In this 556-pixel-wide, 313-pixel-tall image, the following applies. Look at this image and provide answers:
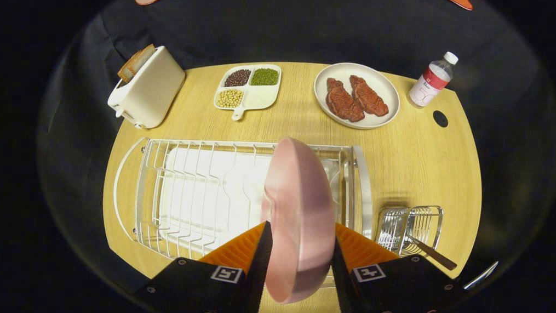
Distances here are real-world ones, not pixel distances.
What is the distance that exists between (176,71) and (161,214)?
0.41 m

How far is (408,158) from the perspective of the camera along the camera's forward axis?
0.29 metres

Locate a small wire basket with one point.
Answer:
(413, 226)

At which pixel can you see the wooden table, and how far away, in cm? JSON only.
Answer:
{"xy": [424, 160], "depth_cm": 28.2}

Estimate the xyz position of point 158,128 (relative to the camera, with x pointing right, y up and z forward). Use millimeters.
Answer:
(-315, 78, 386)

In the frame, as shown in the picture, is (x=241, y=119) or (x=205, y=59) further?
(x=205, y=59)

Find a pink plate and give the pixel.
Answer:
(298, 209)

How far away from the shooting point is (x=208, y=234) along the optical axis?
283 mm

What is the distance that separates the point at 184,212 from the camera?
30.1 cm

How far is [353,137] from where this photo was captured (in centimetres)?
32.2

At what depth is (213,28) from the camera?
0.38m

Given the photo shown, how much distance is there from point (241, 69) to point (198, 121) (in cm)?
18.7

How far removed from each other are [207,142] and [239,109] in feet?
0.38

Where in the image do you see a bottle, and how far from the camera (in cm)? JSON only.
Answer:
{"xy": [431, 83], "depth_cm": 23.3}

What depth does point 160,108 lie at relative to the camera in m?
0.36

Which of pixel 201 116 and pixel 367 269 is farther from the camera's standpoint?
pixel 201 116

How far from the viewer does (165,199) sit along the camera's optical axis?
1.029 ft

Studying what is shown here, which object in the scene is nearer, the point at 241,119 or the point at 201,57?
the point at 241,119

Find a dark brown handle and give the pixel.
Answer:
(432, 254)

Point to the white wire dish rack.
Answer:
[183, 193]

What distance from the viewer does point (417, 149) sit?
0.29m

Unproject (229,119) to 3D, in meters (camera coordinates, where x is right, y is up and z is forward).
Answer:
(-0.104, 0.088, 0.363)

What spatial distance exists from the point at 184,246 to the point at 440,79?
2.100ft
